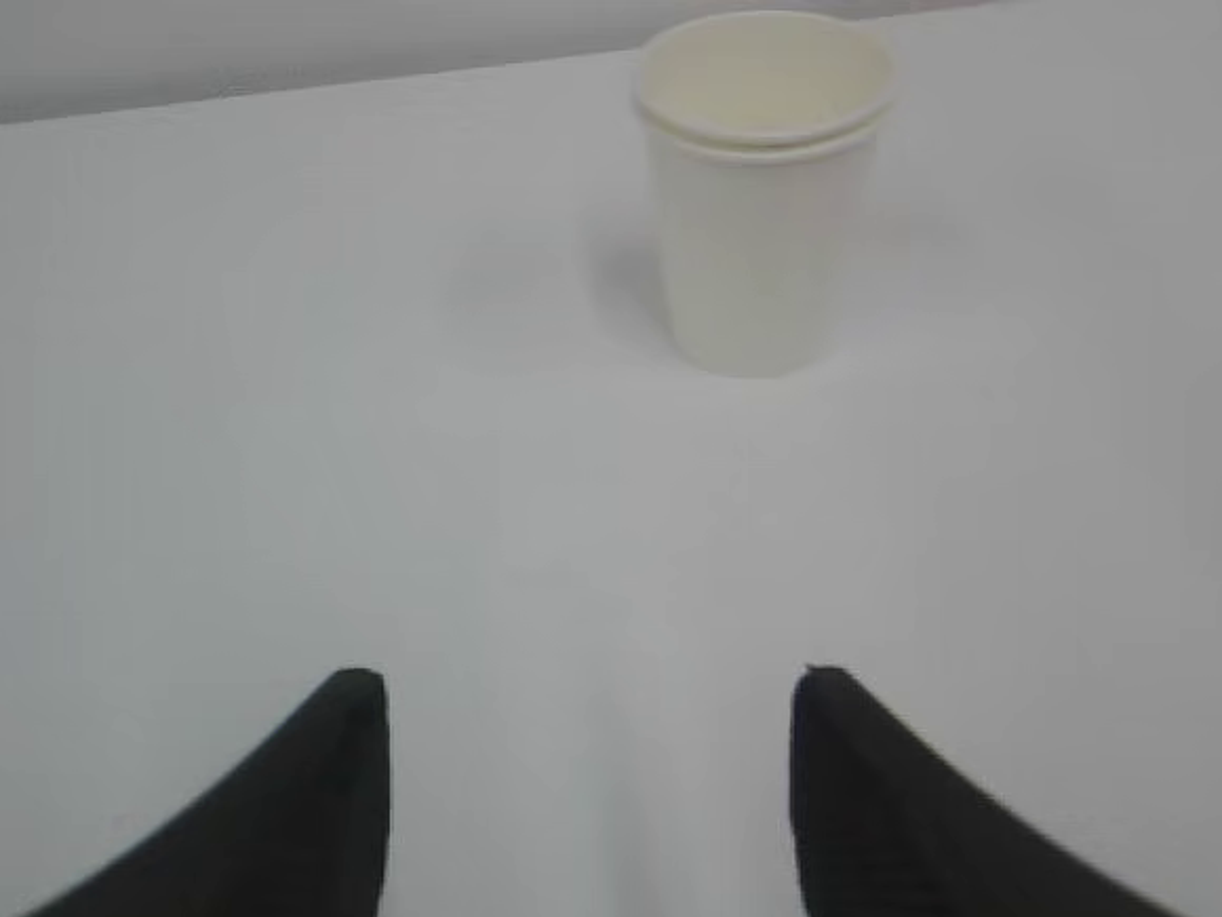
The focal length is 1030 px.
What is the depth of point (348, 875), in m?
0.10
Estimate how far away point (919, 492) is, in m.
0.29
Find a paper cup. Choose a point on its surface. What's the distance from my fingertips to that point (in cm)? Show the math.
Where the fingertips would meet: at (592, 744), depth ≈ 12.0 cm
Paper cup: at (761, 199), depth ≈ 27.5 cm
Forward = object depth - fingertip depth = 27.5 - 12.0 = 15.5 cm
Right of the fingertips ≈ 4.8 cm
Down from the fingertips ≈ -10.4 cm
Total distance = √(forward² + right² + down²) = √(15.5² + 4.8² + (-10.4)²) = 19.3 cm
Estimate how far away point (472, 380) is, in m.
0.33
